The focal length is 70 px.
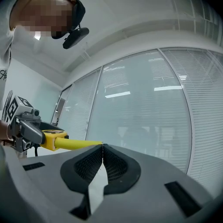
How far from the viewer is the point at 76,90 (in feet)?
4.54

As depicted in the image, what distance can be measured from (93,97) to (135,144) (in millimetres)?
834

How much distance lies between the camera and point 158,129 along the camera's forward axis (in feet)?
1.56

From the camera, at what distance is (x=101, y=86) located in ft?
3.26

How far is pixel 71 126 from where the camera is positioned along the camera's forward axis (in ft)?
3.28

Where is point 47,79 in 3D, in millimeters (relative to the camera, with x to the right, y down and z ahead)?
(-2300, -1206, 1629)

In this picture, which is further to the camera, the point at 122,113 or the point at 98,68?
the point at 98,68

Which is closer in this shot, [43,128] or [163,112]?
[43,128]

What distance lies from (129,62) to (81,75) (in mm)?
1321

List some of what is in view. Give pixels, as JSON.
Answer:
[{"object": "tape", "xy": [78, 143]}]

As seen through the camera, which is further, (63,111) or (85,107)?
(63,111)

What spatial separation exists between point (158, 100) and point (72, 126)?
1248mm

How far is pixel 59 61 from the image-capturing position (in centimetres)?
186.3

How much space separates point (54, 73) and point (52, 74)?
0.10 meters

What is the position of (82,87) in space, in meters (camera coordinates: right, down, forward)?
(-0.600, -0.513, 1.280)

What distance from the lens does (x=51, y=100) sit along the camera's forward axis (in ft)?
5.84

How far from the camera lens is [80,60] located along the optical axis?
2007 mm

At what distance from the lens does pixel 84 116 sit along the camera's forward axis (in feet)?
3.06
